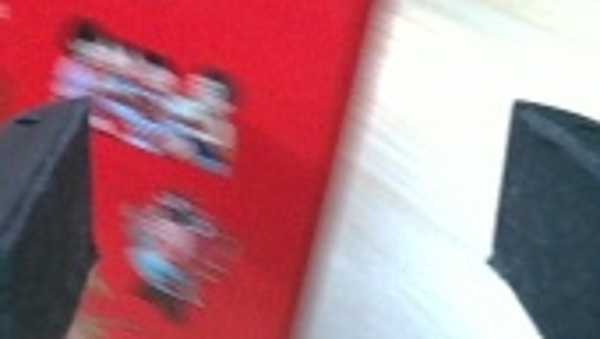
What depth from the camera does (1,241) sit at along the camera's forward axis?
0.211ft

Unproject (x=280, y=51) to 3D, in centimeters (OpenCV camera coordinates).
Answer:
(-0.3, -1.8, 11.8)

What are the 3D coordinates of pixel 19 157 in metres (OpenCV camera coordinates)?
(-0.029, -0.001, 0.077)

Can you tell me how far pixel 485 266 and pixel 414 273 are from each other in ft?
0.07

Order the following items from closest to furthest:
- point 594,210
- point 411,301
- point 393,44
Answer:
1. point 594,210
2. point 411,301
3. point 393,44

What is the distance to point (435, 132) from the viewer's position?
0.30 metres

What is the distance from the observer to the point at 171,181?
13.9cm

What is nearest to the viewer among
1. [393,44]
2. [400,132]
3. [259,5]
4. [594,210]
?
[594,210]

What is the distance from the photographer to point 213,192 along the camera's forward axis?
0.14 meters

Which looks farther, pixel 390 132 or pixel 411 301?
pixel 390 132

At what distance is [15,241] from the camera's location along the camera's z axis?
66 mm

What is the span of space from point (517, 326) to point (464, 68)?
11.9 centimetres

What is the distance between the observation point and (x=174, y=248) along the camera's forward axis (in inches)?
5.75

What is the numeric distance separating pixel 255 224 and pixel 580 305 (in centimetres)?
6.2

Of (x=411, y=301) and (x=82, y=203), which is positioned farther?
(x=411, y=301)

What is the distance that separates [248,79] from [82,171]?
41mm

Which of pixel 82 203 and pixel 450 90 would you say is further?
pixel 450 90

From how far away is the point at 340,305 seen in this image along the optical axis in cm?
25.0

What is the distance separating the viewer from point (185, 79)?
12.8cm

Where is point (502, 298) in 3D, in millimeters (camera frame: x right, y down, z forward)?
(62, 39, 249)

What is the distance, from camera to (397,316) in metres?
0.25

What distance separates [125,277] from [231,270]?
0.03 metres

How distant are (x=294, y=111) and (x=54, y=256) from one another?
0.174 feet
